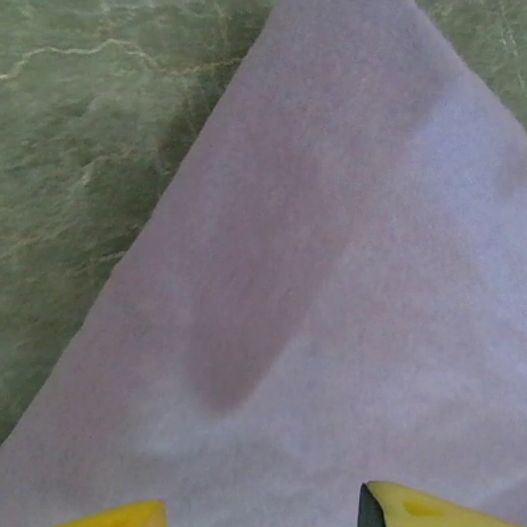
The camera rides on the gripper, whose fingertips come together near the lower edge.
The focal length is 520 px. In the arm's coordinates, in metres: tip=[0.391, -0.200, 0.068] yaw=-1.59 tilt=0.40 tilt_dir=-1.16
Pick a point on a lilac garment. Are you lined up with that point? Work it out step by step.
Lilac garment: at (362, 291)
Going straight down, the gripper lands at: (199, 405)
Error right in the picture ≈ 0.049 m
Error up in the picture ≈ 0.025 m
Picture right, in the arm's axes = (cos(yaw), sin(yaw)) = (cos(-1.59), sin(-1.59)) = (-0.019, -1.000)
Picture up, in the arm's axes = (-sin(yaw), cos(yaw)) = (1.000, -0.019)
Move = error right · picture right + error up · picture up = 0.049 · (-0.019, -1.000) + 0.025 · (1.000, -0.019) = (0.024, -0.049) m
Target = tip + move = (0.391, -0.200) + (0.024, -0.049) = (0.415, -0.249) m
Distance to move = √(0.024² + (-0.049)²) = 0.055 m
Lined up (within 0.02 m)? 0.055 ≥ 0.02, so no
